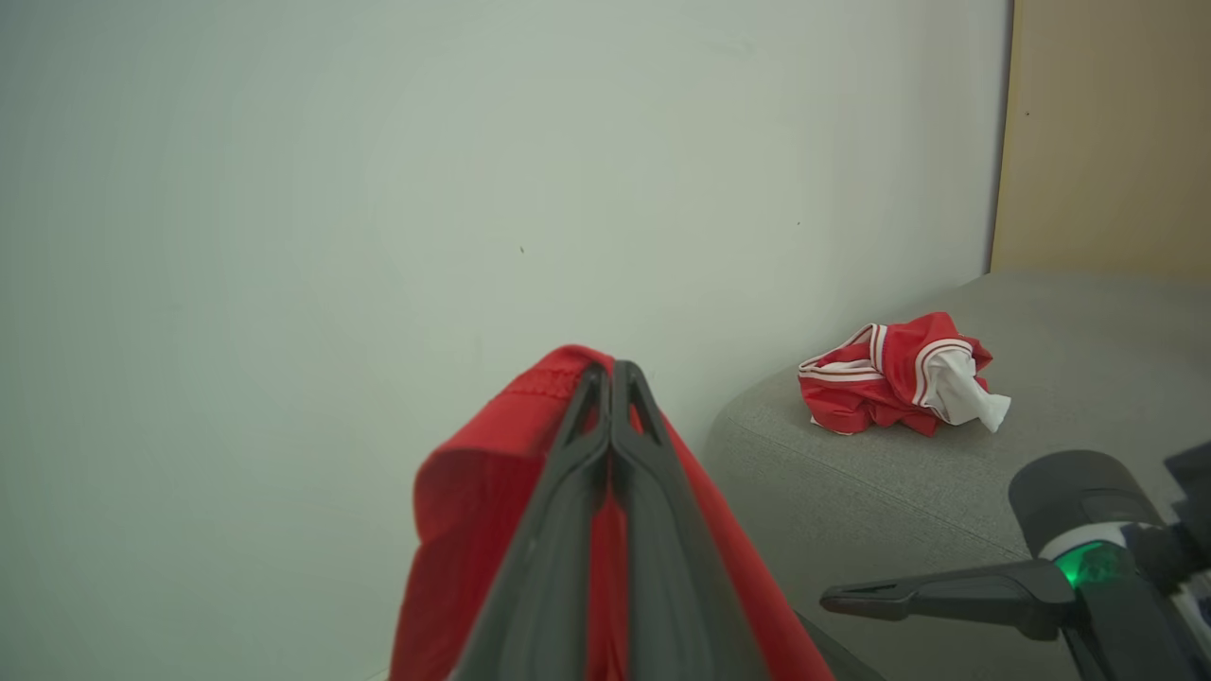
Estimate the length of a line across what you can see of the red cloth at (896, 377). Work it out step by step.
True span: about 11.8 cm
Edge pixels: (887, 325), (905, 425)
Apparent span = sqrt((905 - 887)^2 + (425 - 325)^2) = 102 px
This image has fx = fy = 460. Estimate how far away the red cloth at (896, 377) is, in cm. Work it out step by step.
Distance = focal length * true span / apparent span = 460 * 11.8 / 102 = 53.2 cm
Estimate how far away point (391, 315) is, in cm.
53.3
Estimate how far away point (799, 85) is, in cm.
80.1
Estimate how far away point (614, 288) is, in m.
0.69
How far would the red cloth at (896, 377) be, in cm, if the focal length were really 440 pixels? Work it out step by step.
Distance = focal length * true span / apparent span = 440 * 11.8 / 102 = 50.9 cm
